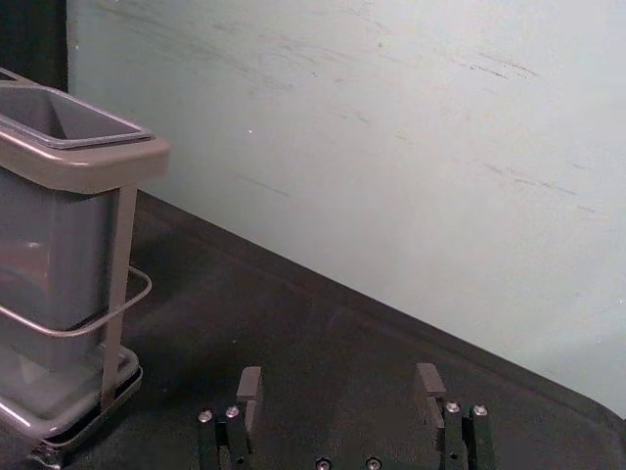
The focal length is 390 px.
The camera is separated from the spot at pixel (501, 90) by 0.56 meters.
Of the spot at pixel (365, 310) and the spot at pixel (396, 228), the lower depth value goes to the spot at pixel (365, 310).
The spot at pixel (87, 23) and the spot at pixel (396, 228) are 0.71 meters apart.
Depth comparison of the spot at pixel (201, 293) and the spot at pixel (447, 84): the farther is the spot at pixel (447, 84).
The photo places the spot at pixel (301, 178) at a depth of 0.71 meters.
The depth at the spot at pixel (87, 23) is 0.74 meters.
